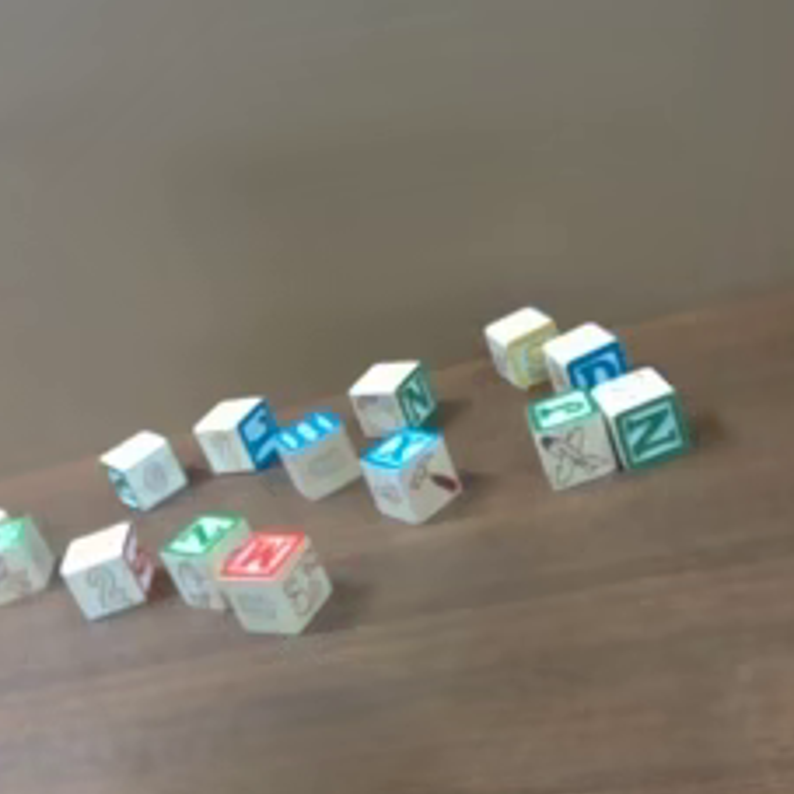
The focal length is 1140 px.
Q: which way must the small wooden cube at (x=568, y=431) travel sideways to end up centred in the photo?
A. right
B. left
A: B
Q: To reach the small wooden cube at (x=568, y=431), does the pale wooden cube at (x=274, y=575) need to go left or right, judging by the image?
A. right
B. left
A: A
Q: Choose down or up: on screen, which way is the pale wooden cube at (x=274, y=575) from the small wooden cube at (x=568, y=431)?
A. down
B. up
A: A
Q: Would you say the pale wooden cube at (x=274, y=575) is wider than 0.1 m?
A. No
B. Yes
A: A
